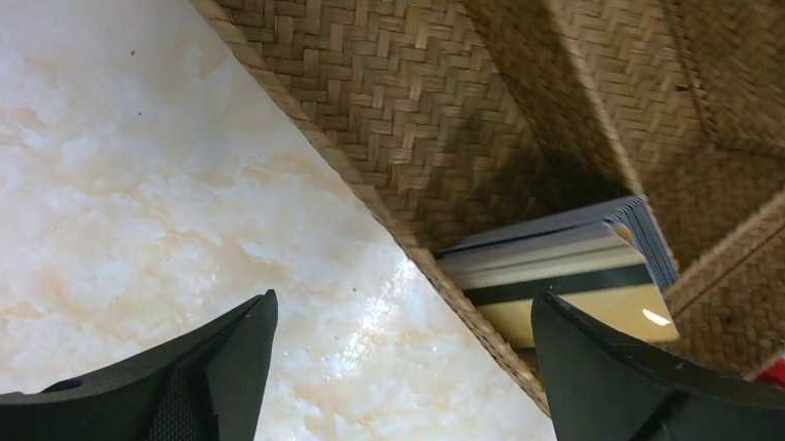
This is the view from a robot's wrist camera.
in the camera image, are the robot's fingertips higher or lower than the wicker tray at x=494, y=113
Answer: lower
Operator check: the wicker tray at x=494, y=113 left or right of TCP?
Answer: right
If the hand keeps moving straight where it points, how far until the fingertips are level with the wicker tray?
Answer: 100 mm
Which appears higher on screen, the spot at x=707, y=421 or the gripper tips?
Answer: the gripper tips
